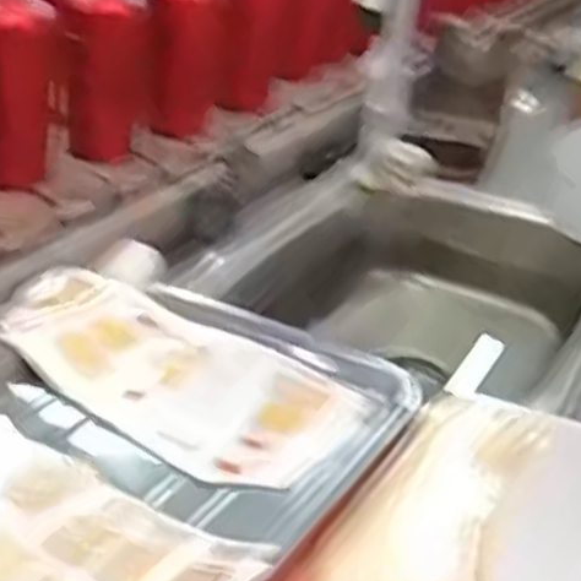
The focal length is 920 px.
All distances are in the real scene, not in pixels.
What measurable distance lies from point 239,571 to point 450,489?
161 millimetres

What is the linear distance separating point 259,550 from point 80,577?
0.09m

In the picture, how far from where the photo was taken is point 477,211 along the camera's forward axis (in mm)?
1035

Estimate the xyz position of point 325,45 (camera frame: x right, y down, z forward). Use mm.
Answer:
(53, -369, 1411)

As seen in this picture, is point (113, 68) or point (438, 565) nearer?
point (438, 565)

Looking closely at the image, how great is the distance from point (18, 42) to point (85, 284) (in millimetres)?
282

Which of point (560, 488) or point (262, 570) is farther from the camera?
point (560, 488)

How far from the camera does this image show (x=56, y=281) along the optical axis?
713mm

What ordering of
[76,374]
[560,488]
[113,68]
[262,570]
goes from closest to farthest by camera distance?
[262,570] → [560,488] → [76,374] → [113,68]

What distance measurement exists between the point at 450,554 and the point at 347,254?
2.072 feet

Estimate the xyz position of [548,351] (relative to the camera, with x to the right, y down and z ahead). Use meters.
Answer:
(0.282, 0.066, 1.009)

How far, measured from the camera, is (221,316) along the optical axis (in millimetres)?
704

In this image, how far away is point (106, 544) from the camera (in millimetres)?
490

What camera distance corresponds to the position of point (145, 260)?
0.79 m

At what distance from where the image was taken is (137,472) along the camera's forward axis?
558 mm

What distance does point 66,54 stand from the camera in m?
0.93

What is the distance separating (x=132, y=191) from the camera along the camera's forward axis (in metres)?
0.87

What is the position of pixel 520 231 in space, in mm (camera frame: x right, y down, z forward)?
(252, -65, 1017)

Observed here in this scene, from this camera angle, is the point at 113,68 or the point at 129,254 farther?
the point at 113,68

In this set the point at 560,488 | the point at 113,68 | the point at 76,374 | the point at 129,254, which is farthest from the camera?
the point at 113,68

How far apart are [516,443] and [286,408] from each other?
0.508ft

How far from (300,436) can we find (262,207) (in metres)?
0.59

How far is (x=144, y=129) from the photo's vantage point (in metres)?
1.04
